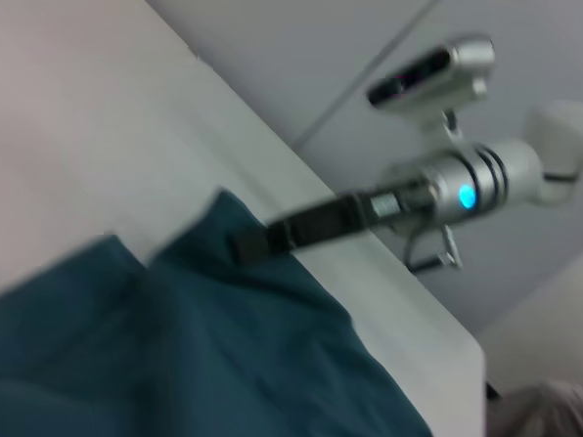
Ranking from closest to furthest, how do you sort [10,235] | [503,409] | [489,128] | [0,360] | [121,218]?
[0,360]
[10,235]
[121,218]
[489,128]
[503,409]

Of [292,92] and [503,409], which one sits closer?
[292,92]

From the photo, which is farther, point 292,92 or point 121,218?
point 292,92

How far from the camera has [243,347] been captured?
38.2cm

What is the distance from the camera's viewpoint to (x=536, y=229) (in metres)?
0.797

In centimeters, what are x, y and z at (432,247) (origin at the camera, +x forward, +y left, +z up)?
(84.3, -19.9, -4.1)

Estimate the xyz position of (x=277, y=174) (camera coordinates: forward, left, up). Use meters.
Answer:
(0.725, 0.017, 0.054)

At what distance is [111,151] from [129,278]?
150 mm

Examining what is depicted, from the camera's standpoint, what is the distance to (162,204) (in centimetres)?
47.4

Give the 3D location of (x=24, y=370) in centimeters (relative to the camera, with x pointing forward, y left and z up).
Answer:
(26.7, 11.9, -6.8)

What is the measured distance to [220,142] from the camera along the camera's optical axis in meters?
0.667

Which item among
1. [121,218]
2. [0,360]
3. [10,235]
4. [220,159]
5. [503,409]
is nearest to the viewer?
[0,360]

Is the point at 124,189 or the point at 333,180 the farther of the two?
the point at 333,180

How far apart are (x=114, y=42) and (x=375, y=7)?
34.9cm

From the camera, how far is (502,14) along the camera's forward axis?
0.758 meters

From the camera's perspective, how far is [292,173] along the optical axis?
0.772m

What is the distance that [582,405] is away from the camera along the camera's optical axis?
1.937m

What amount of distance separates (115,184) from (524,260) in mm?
580

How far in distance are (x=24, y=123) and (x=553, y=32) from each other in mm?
623

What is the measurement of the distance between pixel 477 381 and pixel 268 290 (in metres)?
0.353

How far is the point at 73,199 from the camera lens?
0.395 metres

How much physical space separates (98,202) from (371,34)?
0.527 meters

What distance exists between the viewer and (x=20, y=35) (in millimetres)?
517
